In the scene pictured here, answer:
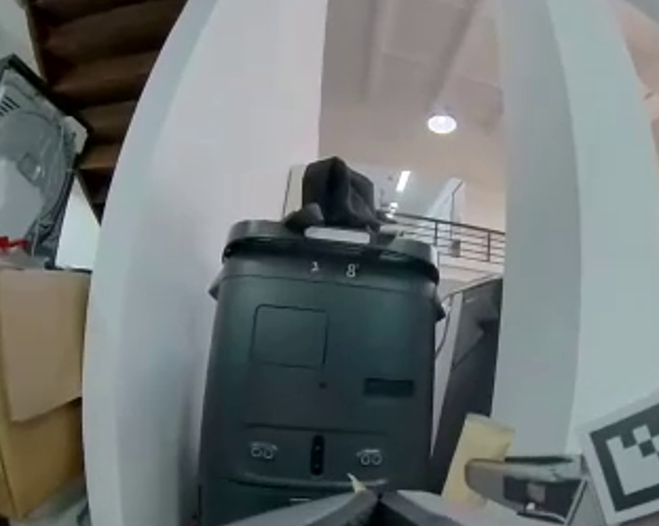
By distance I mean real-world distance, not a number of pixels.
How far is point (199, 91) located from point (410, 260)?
68.6cm

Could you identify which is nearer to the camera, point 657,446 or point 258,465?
point 657,446

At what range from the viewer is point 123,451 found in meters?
0.533

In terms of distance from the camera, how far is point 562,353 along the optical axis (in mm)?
366

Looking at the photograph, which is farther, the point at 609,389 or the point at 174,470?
the point at 174,470

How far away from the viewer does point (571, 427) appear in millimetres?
312

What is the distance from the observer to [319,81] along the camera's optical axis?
2756mm

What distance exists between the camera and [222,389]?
0.643m

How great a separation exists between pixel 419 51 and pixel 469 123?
1.599 meters

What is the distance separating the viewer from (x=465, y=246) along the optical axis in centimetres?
640.7

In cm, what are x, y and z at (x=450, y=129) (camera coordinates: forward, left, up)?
(566.4, -214.7, 254.5)

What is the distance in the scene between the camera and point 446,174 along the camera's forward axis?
6.422 m

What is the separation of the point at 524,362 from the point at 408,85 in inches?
233.70

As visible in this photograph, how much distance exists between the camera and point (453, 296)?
1126 mm

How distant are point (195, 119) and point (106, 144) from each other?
156.4cm

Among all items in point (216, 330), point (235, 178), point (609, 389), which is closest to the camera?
point (609, 389)

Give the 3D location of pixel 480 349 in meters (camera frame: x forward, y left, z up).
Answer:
(0.855, -0.449, -0.246)

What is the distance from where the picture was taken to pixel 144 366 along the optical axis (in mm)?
643

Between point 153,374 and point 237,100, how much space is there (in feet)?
2.913

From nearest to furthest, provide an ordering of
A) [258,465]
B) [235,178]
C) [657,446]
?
[657,446], [258,465], [235,178]

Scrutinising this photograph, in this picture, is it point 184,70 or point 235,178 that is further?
point 235,178

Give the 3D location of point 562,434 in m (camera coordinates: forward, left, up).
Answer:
(0.320, -0.319, -0.222)

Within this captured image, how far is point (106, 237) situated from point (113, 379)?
0.938 feet
